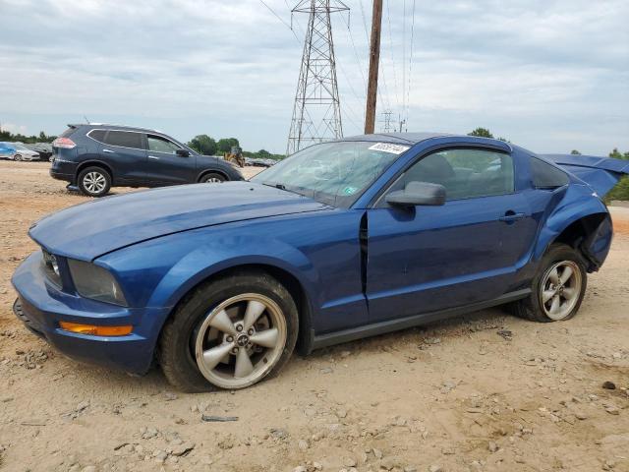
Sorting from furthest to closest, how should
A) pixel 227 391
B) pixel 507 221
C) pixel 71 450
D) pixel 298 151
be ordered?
pixel 298 151 → pixel 507 221 → pixel 227 391 → pixel 71 450

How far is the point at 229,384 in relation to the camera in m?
2.89

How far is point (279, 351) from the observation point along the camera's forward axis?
9.84 ft

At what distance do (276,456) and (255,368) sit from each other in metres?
0.66

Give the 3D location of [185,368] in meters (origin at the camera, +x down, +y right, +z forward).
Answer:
(0.70, -0.69, 2.76)

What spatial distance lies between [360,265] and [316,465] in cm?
120

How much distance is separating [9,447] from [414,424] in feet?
6.38

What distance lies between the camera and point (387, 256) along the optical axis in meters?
3.21

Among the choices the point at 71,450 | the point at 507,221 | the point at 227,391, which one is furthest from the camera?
the point at 507,221

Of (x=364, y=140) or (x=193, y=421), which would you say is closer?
(x=193, y=421)

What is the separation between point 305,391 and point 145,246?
122cm

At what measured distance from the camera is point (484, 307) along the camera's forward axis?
12.8 feet

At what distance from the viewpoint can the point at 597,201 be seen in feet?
14.7

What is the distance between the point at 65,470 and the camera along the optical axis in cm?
223

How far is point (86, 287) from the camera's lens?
8.64 feet

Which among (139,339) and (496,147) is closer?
(139,339)

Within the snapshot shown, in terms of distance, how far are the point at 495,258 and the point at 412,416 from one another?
1494mm

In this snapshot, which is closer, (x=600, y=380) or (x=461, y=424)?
(x=461, y=424)

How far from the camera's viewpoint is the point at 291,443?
8.20 ft

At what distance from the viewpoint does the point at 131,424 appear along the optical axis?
8.46 ft

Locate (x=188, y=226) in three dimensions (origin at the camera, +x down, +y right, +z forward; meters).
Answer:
(-0.05, -0.68, 2.80)

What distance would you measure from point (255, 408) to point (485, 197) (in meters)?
2.21

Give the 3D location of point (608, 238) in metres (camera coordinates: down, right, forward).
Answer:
(0.02, 2.59, 4.55)
